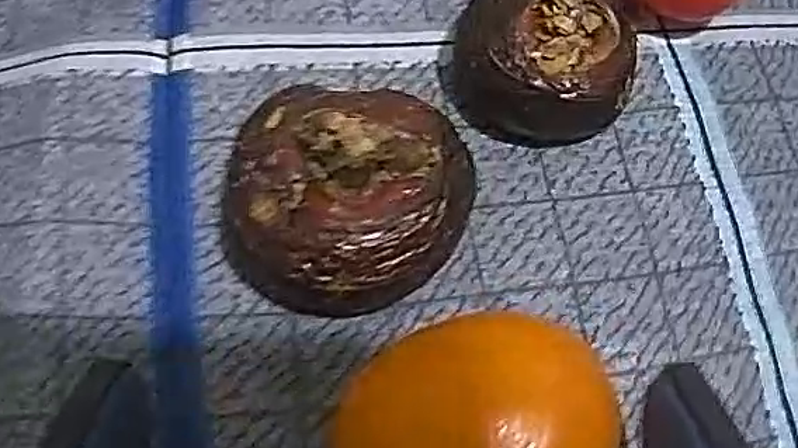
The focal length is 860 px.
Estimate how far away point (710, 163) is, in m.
0.163
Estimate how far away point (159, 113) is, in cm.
15.9
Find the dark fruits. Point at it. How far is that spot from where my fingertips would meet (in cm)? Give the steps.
Where the fingertips would meet: pixel (390, 368), depth ~ 13.1 cm
Dark fruits: pixel (346, 200), depth ~ 13.0 cm
Forward = object depth - fingertip depth = 13.0 - 13.1 = -0.1 cm
Right of the fingertips ~ -0.7 cm
Down from the fingertips ~ -2.6 cm
Total distance = sqrt(forward**2 + right**2 + down**2) = sqrt((-0.1)**2 + (-0.7)**2 + (-2.6)**2) = 2.7 cm
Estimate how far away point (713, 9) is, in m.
0.170
